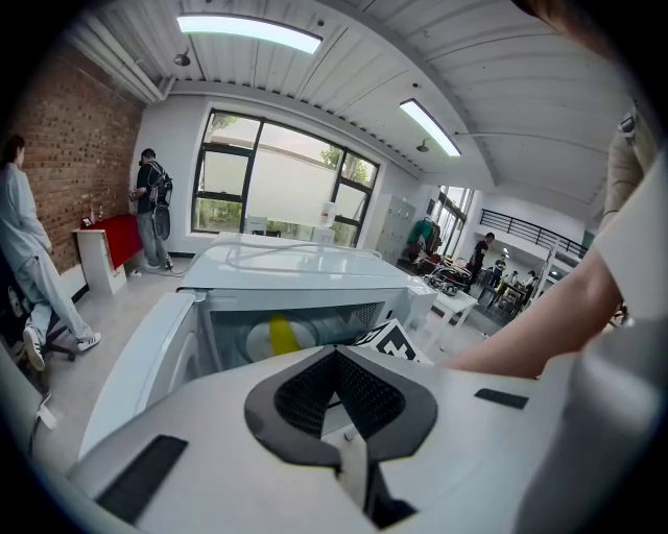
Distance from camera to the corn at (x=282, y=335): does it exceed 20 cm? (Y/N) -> Y
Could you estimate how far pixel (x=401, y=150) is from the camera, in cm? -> 273.5 cm
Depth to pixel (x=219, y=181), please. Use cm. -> 217.2 cm
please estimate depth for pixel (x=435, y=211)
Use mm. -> 4303 mm
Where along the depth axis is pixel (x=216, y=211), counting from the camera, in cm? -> 235.4 cm
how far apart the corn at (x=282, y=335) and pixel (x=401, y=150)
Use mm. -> 3921 mm
